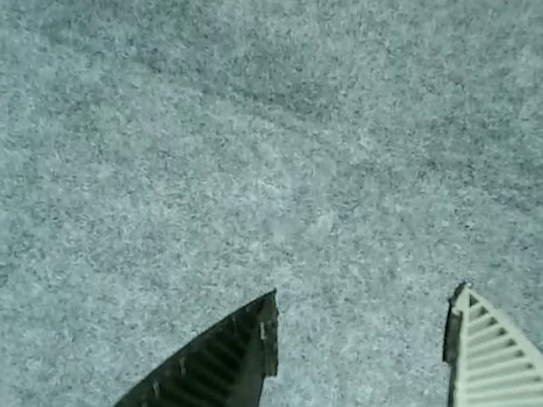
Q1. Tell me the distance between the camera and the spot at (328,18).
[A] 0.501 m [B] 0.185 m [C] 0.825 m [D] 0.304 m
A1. B

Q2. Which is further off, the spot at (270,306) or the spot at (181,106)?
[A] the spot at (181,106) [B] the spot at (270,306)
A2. A

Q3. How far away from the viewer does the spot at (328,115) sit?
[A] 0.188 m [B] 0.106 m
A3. A

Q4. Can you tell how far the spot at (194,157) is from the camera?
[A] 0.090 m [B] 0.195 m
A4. B

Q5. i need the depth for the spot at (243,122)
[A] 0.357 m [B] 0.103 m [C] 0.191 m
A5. C

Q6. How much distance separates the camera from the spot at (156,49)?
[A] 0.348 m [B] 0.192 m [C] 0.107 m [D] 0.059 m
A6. B

